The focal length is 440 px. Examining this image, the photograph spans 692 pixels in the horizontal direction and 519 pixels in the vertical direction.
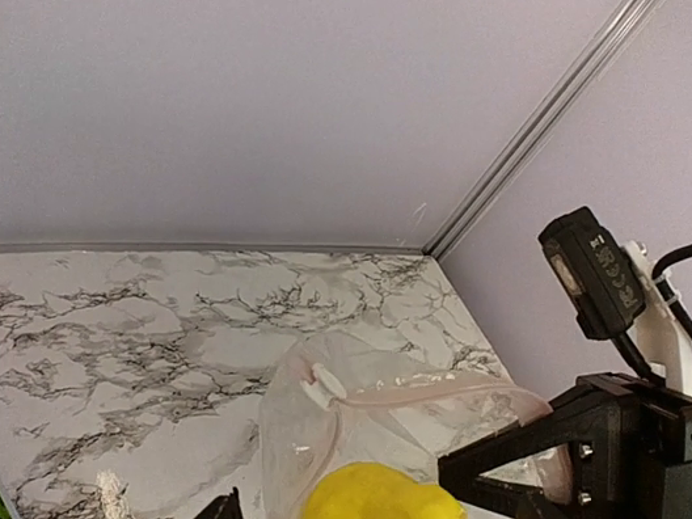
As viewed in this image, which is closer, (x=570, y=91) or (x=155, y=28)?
(x=155, y=28)

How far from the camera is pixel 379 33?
0.460 m

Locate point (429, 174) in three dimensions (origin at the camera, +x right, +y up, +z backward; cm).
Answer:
(13.1, 13.5, -68.7)

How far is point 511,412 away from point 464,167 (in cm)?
59.2

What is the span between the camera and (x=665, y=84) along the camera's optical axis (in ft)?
1.675

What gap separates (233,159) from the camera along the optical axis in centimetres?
51.1

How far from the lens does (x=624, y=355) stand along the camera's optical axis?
158 mm

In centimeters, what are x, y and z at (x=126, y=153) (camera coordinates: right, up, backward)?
(-23.9, 11.7, -43.5)

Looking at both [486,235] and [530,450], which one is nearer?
[530,450]

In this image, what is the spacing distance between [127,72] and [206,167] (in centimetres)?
15.7

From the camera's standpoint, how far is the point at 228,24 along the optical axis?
382mm

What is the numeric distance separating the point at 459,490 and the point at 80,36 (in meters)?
0.446

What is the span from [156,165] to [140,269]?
0.122 metres

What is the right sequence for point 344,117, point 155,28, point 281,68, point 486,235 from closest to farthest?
point 155,28 → point 281,68 → point 344,117 → point 486,235

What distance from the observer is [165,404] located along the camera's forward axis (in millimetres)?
389

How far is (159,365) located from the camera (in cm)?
41.4

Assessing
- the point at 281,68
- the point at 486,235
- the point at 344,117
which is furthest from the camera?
the point at 486,235

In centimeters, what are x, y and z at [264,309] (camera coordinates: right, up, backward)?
(-10.1, -6.1, -53.6)

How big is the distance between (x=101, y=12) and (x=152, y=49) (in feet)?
0.212

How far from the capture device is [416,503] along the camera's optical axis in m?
0.156

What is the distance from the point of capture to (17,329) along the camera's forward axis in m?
0.355

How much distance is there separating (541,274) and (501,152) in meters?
0.220

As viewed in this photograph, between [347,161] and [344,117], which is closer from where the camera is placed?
[344,117]
